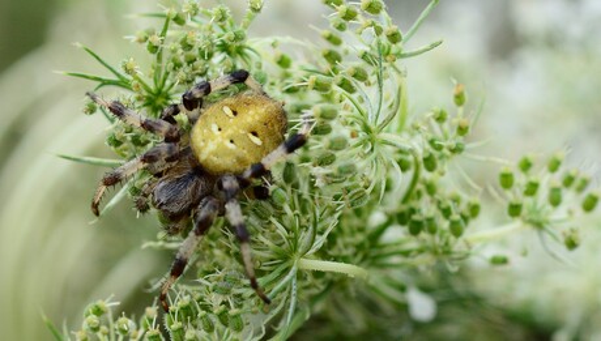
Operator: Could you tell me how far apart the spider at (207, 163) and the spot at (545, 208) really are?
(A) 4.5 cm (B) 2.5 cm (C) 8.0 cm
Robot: (A) 4.5 cm
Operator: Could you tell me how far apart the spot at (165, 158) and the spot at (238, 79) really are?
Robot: 1.2 cm
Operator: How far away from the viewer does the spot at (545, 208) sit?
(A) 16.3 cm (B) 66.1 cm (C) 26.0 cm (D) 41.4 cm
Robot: (A) 16.3 cm
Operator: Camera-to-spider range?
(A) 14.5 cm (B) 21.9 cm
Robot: (A) 14.5 cm
